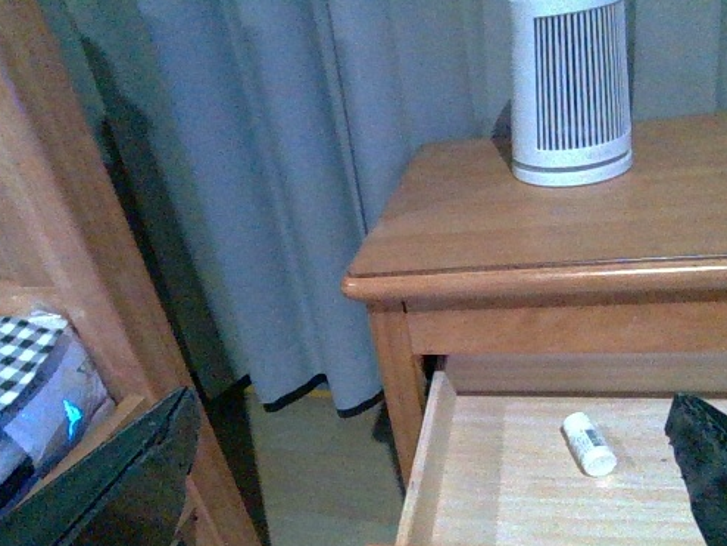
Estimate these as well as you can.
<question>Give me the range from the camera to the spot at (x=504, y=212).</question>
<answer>Roughly 59.0 centimetres.</answer>
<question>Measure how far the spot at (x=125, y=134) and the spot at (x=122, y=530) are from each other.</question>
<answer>Roughly 96.3 centimetres.</answer>
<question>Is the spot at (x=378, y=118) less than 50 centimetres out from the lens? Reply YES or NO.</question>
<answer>NO.</answer>
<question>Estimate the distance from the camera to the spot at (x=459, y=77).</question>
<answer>Roughly 81.0 centimetres.</answer>
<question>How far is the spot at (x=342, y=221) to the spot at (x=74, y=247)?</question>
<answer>Roughly 45.4 centimetres.</answer>
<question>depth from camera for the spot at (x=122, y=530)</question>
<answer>Roughly 7.7 centimetres.</answer>
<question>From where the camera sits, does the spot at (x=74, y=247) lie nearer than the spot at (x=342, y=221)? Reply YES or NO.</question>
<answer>YES.</answer>
